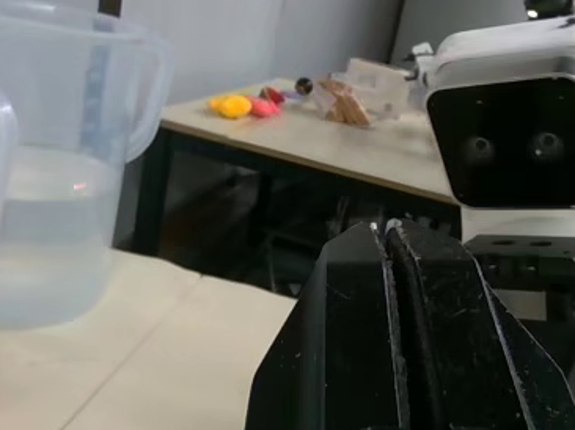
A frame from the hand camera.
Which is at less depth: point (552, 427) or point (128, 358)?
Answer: point (552, 427)
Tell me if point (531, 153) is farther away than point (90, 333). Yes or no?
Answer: No
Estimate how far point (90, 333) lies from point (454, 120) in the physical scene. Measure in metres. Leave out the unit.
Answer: 0.465
